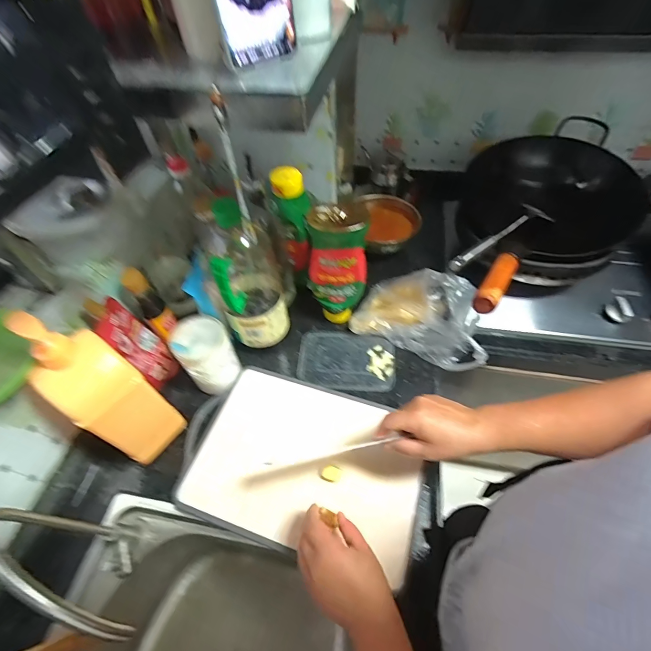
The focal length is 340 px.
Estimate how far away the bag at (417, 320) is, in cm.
61.1
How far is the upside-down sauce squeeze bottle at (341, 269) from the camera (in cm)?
60.3
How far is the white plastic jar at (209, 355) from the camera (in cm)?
57.7
